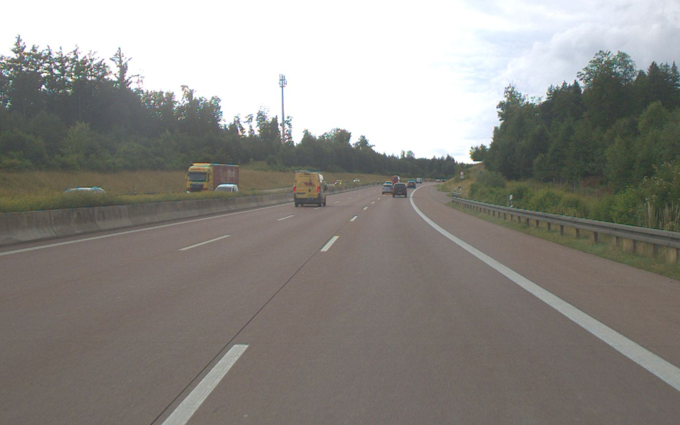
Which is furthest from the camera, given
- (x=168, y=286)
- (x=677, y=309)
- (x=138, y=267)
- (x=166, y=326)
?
(x=138, y=267)

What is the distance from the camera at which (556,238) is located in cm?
2354

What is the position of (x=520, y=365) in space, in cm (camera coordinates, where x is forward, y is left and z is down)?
(679, -160, 129)

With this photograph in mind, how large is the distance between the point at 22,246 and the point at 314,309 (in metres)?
13.1

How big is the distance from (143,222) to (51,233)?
8593mm

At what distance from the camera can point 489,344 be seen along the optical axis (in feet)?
25.0

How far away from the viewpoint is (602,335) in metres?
8.16

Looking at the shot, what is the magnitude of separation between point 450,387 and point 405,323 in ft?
9.20

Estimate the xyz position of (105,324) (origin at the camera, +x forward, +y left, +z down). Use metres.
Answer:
(8.93, 2.62, 1.19)

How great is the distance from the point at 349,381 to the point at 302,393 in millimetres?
516

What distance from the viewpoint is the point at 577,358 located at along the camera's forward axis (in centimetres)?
692

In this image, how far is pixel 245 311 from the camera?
973 centimetres

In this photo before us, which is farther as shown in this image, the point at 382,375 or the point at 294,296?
the point at 294,296

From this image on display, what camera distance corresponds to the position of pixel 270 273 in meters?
14.1

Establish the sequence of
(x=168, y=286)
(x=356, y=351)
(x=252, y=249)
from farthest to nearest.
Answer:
1. (x=252, y=249)
2. (x=168, y=286)
3. (x=356, y=351)

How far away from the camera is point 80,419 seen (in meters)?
5.26

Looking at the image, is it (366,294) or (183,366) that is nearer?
(183,366)

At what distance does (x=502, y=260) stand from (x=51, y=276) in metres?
9.05

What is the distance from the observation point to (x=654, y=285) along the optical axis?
12.4 m

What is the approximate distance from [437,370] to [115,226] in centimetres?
2357

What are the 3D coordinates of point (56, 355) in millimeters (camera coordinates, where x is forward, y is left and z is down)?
(7291, 2577, 1238)

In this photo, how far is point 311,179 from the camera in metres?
57.1

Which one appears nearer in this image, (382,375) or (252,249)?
(382,375)
